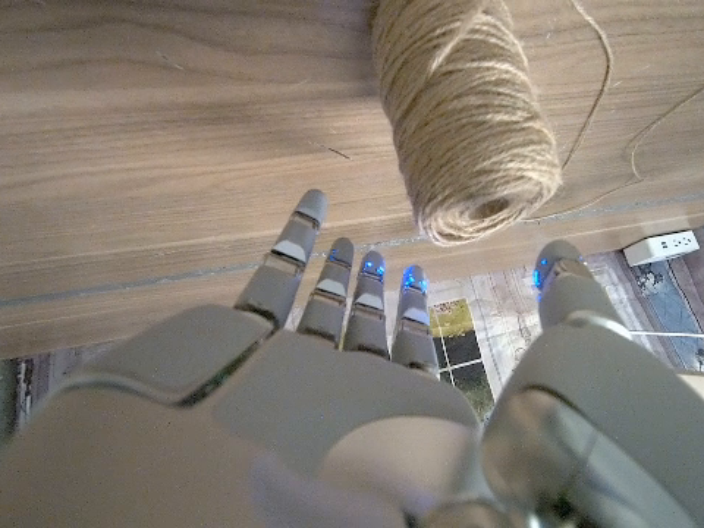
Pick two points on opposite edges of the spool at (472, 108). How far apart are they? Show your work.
Actual span: about 5.8 cm
Edge pixels: (394, 129), (533, 92)
Span in the image = sqrt((533 - 394)^2 + (129 - 92)^2) = 144 px
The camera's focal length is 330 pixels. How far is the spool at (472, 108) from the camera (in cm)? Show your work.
Depth = focal length * actual span / span in the image = 330 * 5.8 / 144 = 13.3 cm
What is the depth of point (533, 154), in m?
0.123
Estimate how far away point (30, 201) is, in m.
0.228
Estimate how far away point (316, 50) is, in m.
0.174
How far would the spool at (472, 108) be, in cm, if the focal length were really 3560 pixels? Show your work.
Depth = focal length * actual span / span in the image = 3560 * 5.8 / 144 = 143.4 cm
